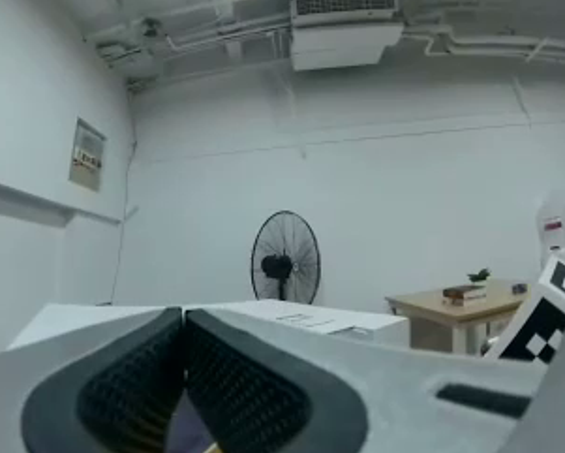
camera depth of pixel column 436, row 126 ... 2.76 meters.
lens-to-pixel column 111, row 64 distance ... 2.12 meters.
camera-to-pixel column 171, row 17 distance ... 1.97 meters.
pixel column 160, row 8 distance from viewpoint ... 1.87 meters.
